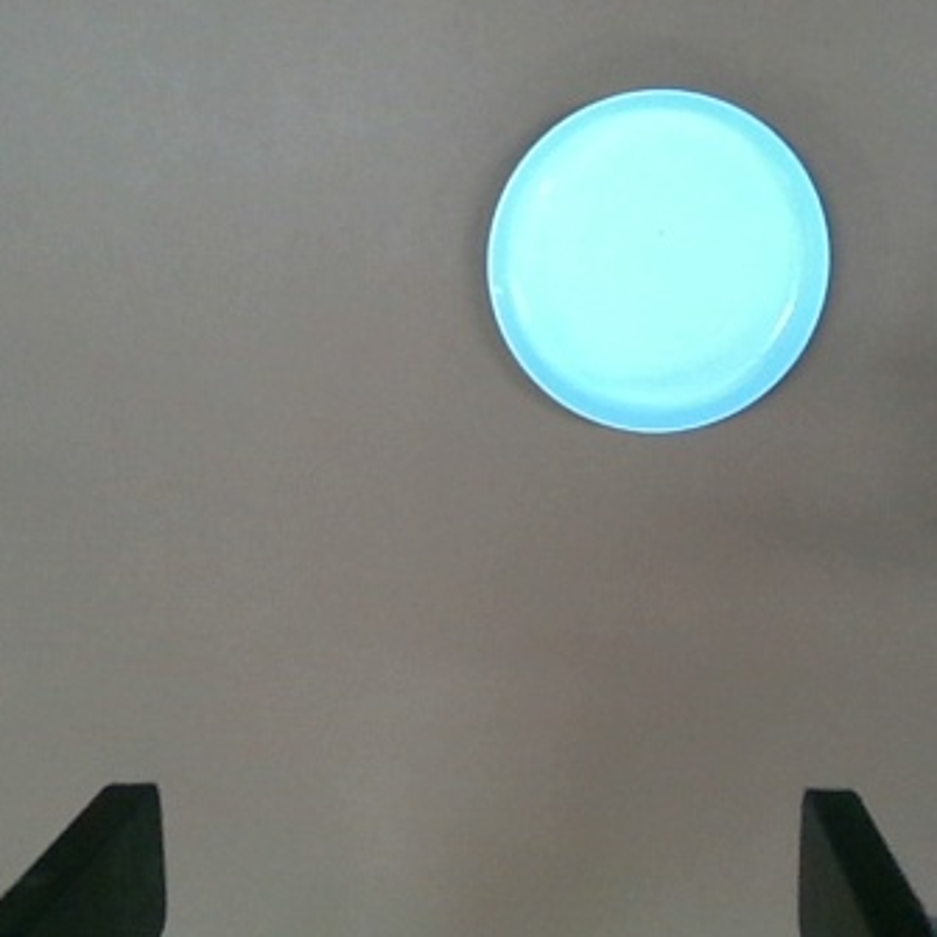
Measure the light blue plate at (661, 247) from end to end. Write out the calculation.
Actual size: about 18.6 cm
Opposite edges: (537, 383), (780, 139)
Size in the image = sqrt((780 - 537)^2 + (383 - 139)^2) = 344 px
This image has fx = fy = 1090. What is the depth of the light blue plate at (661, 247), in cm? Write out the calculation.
Depth = focal length * actual size / size in the image = 1090 * 18.6 / 344 = 58.9 cm
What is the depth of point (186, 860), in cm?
70.3
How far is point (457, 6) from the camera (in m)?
0.583
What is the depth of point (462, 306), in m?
0.618
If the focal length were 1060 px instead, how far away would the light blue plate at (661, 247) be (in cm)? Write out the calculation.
Depth = focal length * actual size / size in the image = 1060 * 18.6 / 344 = 57.3 cm
